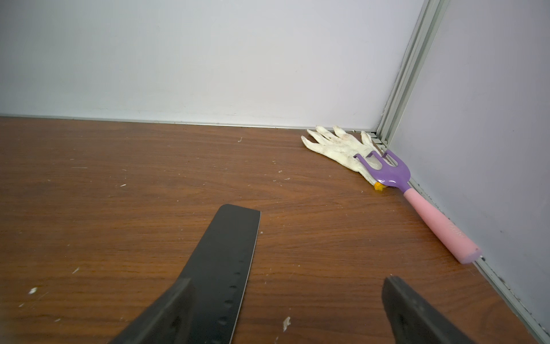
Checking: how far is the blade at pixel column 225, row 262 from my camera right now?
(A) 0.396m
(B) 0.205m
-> B
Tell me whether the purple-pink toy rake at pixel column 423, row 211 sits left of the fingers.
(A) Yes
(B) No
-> B
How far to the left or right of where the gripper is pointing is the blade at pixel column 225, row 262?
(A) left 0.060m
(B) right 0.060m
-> A
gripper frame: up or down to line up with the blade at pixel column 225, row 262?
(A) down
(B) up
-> A
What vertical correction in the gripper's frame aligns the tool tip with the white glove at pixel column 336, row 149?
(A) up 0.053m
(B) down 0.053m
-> B
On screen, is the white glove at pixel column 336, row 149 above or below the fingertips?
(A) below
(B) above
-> B
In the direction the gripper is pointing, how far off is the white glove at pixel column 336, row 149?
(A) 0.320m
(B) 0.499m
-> A
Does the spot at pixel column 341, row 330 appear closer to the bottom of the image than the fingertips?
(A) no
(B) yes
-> B
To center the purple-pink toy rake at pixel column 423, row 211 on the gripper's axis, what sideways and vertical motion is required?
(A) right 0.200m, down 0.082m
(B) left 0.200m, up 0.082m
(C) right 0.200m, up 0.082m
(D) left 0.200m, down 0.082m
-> A
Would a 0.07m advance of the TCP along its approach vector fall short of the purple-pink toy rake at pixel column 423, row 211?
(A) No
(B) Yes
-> B
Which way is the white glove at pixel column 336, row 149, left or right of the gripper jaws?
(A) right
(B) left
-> A
